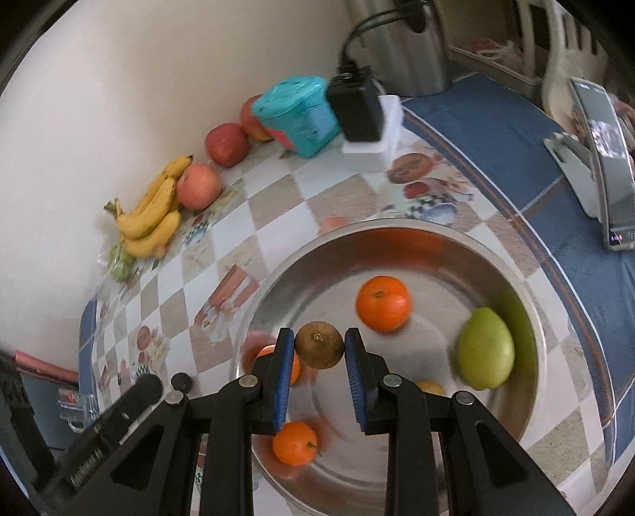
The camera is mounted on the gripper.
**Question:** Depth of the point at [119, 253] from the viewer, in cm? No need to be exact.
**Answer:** 36

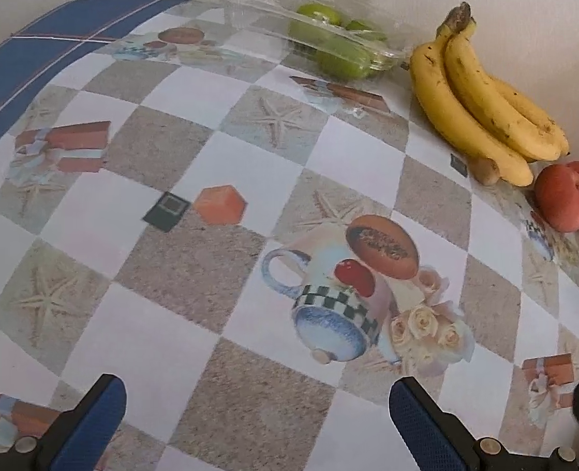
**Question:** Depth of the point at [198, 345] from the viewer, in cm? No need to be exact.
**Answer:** 14

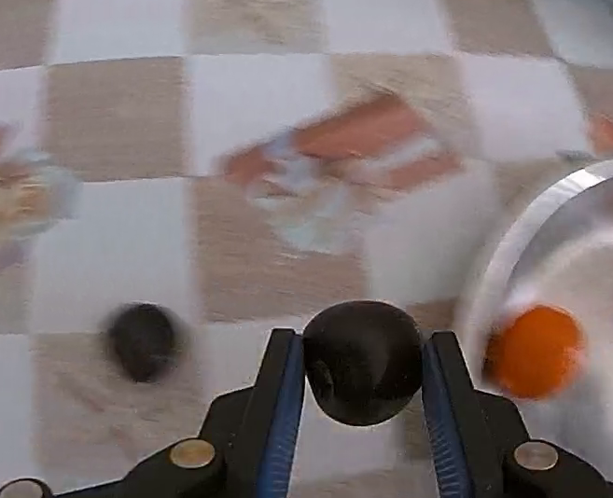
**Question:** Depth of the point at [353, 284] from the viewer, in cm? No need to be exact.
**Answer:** 22

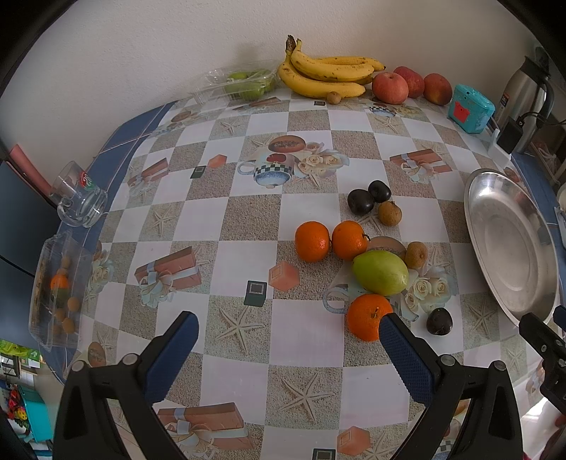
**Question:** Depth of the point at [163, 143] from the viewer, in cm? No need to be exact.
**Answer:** 33

